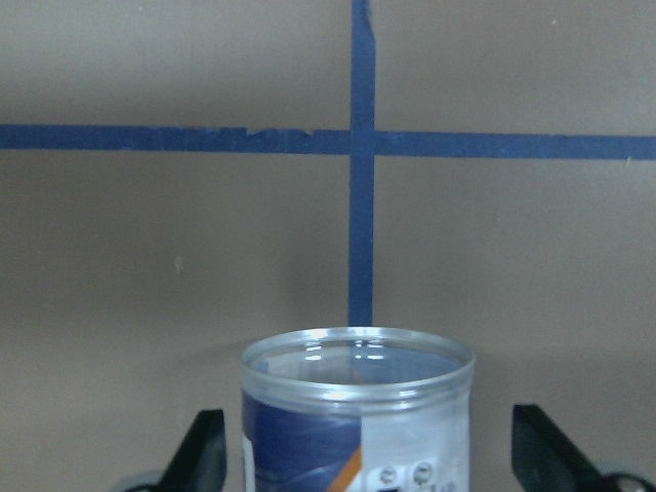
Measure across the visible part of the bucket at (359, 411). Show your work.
Physical size ≈ 7.1 cm
Edges: (242, 408), (469, 408)
Size in pixels = 469 − 242 = 227 px
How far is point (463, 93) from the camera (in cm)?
19.3
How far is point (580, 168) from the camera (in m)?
0.20
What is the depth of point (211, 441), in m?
0.13
